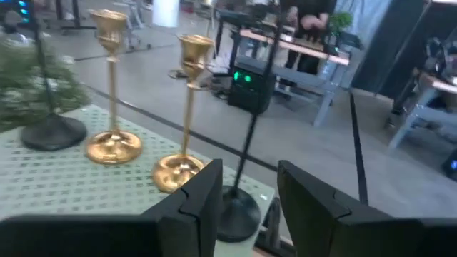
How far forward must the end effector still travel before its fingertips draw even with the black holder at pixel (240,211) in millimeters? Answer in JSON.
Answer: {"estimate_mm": 93}
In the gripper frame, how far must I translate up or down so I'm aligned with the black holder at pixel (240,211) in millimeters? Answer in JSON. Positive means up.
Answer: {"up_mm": -103}
